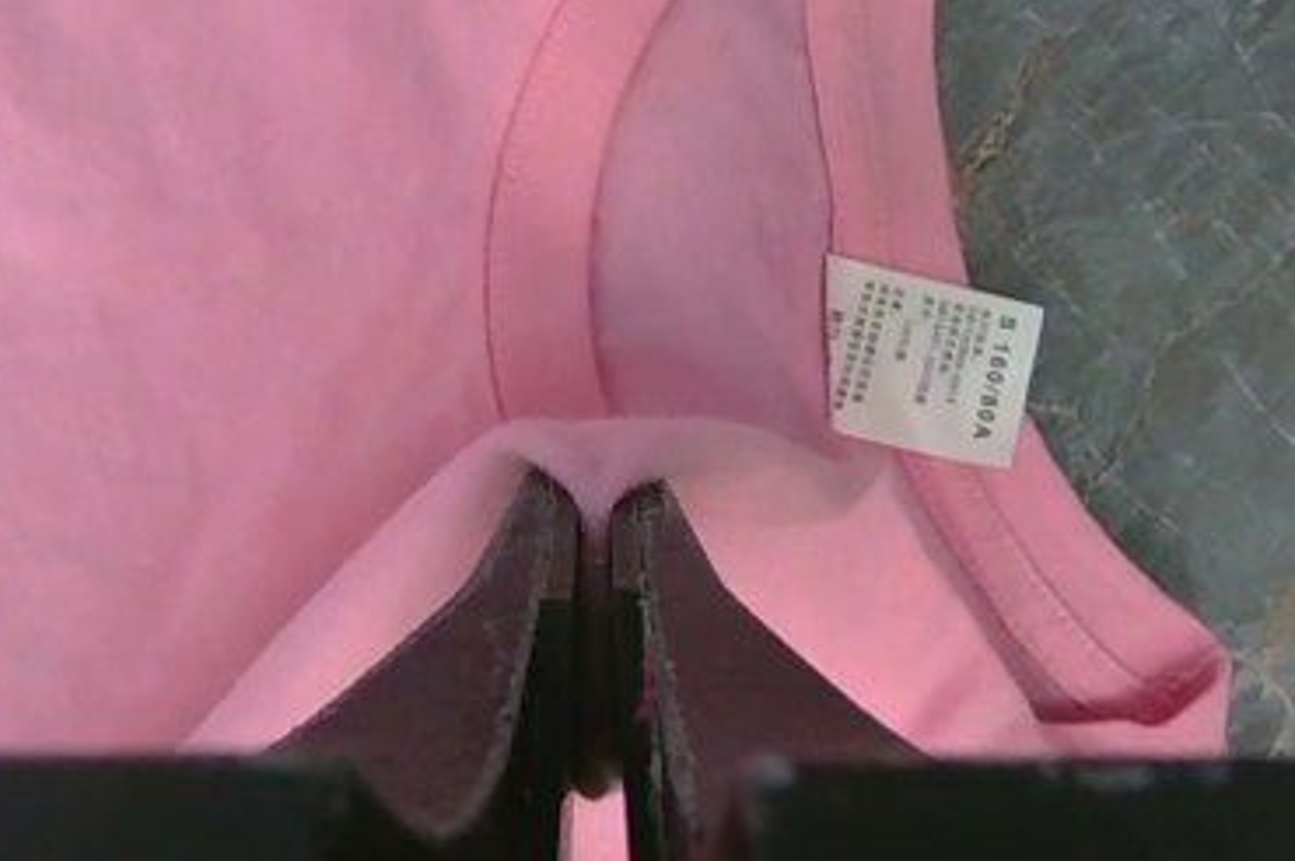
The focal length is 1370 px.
1. If something struck the bright pink cotton t-shirt at (x=222, y=1) on its right as seen in the photo, would the bright pink cotton t-shirt at (x=222, y=1) move toward the edge or the middle of the frame?
the edge
2. If only the right half of the picture were blacked out, would the small white neck label at (x=929, y=362) be mostly blacked out too?
yes
